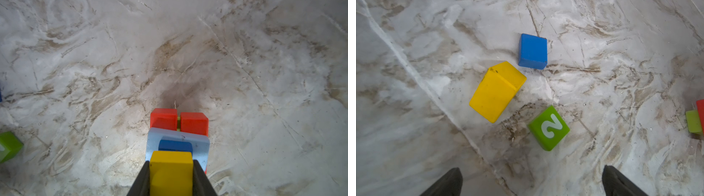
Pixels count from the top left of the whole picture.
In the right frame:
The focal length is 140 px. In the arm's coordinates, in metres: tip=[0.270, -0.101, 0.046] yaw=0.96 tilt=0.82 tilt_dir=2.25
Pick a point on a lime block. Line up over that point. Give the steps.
Lime block: at (692, 121)
Where the gripper would land: (518, 169)
Offset right in the image ≈ 0.258 m
Offset up in the image ≈ 0.051 m
Image right, in the arm's axes = (cos(yaw), sin(yaw)) = (cos(0.96), sin(0.96)) = (0.574, 0.819)
Image up, in the arm's axes = (-sin(yaw), cos(yaw)) = (-0.819, 0.574)
Move = offset right · image right + offset up · image up = 0.258 · (0.574, 0.819) + 0.051 · (-0.819, 0.574) = (0.106, 0.241) m
Goal = tip + move = (0.270, -0.101) + (0.106, 0.241) = (0.376, 0.140) m
Length of the move = √(0.106² + 0.241²) = 0.263 m
Lined up before the move (within 0.02 m)? 0.263 ≥ 0.02, so no
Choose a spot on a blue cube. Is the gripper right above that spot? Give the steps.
Blue cube: at (532, 50)
Where the gripper would land: (518, 169)
Offset right in the image ≈ 0.009 m
Offset up in the image ≈ 0.109 m
Image right, in the arm's axes = (cos(yaw), sin(yaw)) = (cos(0.96), sin(0.96)) = (0.574, 0.819)
Image up, in the arm's axes = (-sin(yaw), cos(yaw)) = (-0.819, 0.574)
Move = offset right · image right + offset up · image up = 0.009 · (0.574, 0.819) + 0.109 · (-0.819, 0.574) = (-0.084, 0.070) m
Goal = tip + move = (0.270, -0.101) + (-0.084, 0.070) = (0.186, -0.031) m
Length of the move = √((-0.084)² + 0.070²) = 0.109 m
Lined up (within 0.02 m)? 0.109 ≥ 0.02, so no
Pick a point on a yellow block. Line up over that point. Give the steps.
Yellow block: at (496, 91)
Where the gripper would land: (518, 169)
Offset right in the image ≈ -0.026 m
Offset up in the image ≈ 0.061 m
Image right, in the arm's axes = (cos(yaw), sin(yaw)) = (cos(0.96), sin(0.96)) = (0.574, 0.819)
Image up, in the arm's axes = (-sin(yaw), cos(yaw)) = (-0.819, 0.574)
Move = offset right · image right + offset up · image up = -0.026 · (0.574, 0.819) + 0.061 · (-0.819, 0.574) = (-0.065, 0.014) m
Goal = tip + move = (0.270, -0.101) + (-0.065, 0.014) = (0.205, -0.087) m
Length of the move = √((-0.065)² + 0.014²) = 0.066 m
Lined up before the move (within 0.02 m)? 0.066 ≥ 0.02, so no
